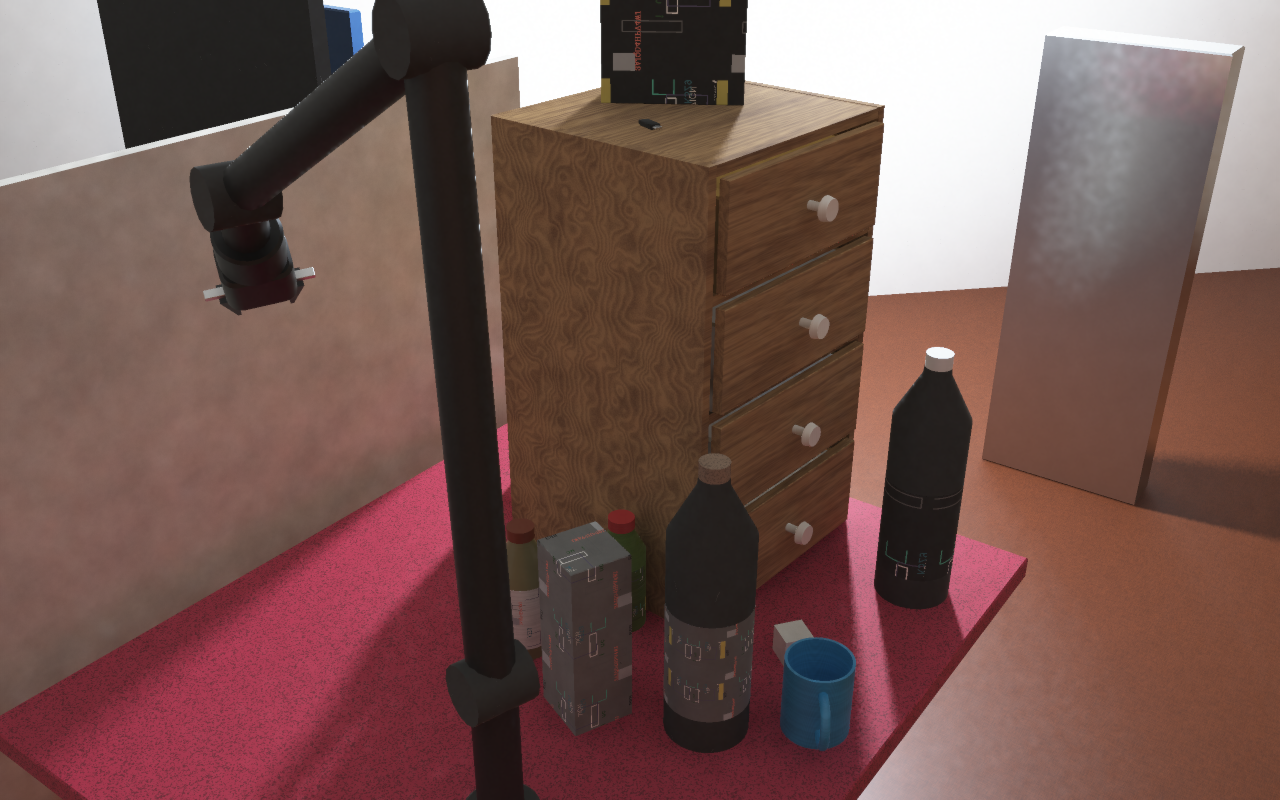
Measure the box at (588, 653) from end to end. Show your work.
Physical size ~ 21.4 cm
Edge pixels: (583, 525), (592, 729)
Size in pixels = sqrt((592 - 583)**2 + (729 - 525)**2) = 204 px
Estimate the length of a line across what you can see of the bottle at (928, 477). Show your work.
Physical size ~ 8.4 cm
Edge pixels: (886, 473), (963, 482)
Size in pixels = sqrt((963 - 886)**2 + (482 - 473)**2) = 78 px
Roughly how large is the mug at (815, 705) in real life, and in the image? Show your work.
Physical size ~ 11.0 cm
Edge pixels: (811, 748), (822, 638)
Size in pixels = sqrt((822 - 811)**2 + (748 - 638)**2) = 111 px
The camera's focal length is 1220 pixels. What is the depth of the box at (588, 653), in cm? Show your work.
Distance from the camera = focal length * physical size / size in pixels = 1220 * 21.4 / 204 = 128.0 cm
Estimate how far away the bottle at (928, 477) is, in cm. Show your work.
Distance from the camera = focal length * physical size / size in pixels = 1220 * 8.4 / 78 = 131.4 cm
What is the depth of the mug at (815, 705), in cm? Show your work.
Distance from the camera = focal length * physical size / size in pixels = 1220 * 11.0 / 111 = 120.9 cm
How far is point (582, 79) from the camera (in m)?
3.752
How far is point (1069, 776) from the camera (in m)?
2.219
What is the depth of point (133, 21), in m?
2.295
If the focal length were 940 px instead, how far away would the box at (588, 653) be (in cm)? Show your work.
Distance from the camera = focal length * physical size / size in pixels = 940 * 21.4 / 204 = 98.6 cm
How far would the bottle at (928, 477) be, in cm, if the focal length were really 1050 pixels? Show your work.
Distance from the camera = focal length * physical size / size in pixels = 1050 * 8.4 / 78 = 113.1 cm
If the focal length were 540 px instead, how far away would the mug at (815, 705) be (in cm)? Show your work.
Distance from the camera = focal length * physical size / size in pixels = 540 * 11.0 / 111 = 53.5 cm
